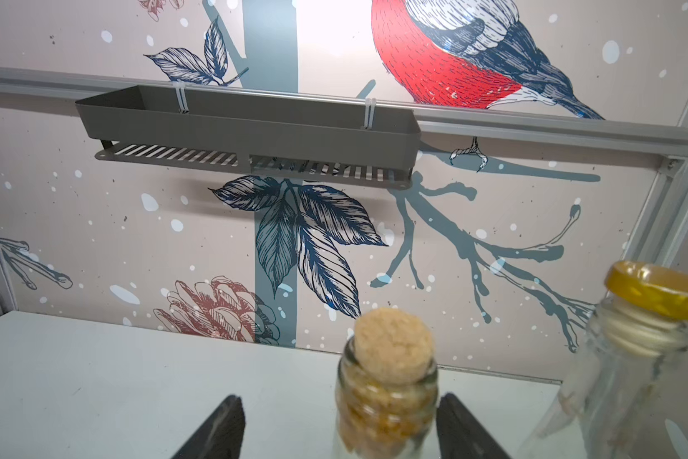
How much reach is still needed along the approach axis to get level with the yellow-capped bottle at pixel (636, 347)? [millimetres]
The yellow-capped bottle at pixel (636, 347) is 21 millimetres ahead.

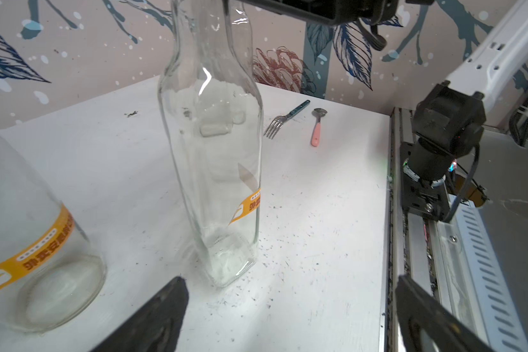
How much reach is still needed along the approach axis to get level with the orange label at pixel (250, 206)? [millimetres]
The orange label at pixel (250, 206) is 81 millimetres ahead.

